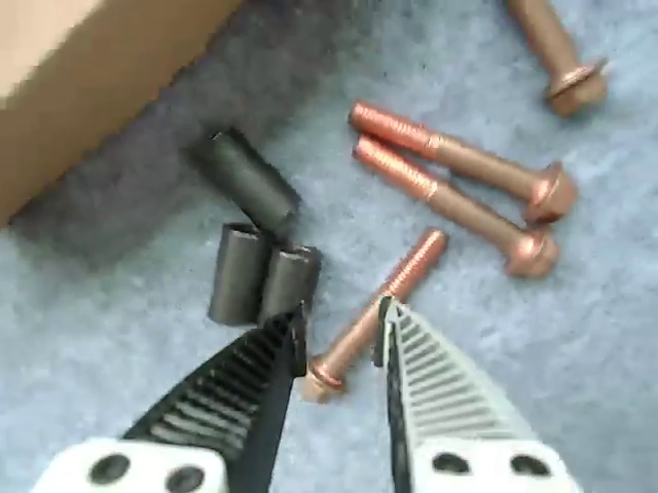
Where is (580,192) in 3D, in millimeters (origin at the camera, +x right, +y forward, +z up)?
(82, 147, 15)

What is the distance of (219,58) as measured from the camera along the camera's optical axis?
0.465 ft

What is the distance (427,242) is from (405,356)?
0.06m

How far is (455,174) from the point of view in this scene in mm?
147

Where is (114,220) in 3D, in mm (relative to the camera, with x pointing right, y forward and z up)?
(-69, 157, 7)

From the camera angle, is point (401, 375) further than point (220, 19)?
No

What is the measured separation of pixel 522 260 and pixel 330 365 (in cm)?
7.0

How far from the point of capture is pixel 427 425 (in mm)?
82

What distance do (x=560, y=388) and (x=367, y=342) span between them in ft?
0.23

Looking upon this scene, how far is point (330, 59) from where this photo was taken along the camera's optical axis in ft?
0.46

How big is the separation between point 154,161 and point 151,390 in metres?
0.08

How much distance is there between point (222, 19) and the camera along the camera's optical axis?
5.32 inches

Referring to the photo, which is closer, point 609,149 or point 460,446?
point 460,446

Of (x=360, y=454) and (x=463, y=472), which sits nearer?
(x=463, y=472)

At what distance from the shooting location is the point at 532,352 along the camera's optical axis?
161mm

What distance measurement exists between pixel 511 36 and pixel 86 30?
112 mm

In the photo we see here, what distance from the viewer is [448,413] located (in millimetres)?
85

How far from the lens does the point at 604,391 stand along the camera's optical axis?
16.3 centimetres

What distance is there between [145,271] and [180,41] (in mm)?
76

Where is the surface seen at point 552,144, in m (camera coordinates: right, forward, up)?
(0.071, 0.144, 0.030)

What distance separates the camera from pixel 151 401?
0.566ft
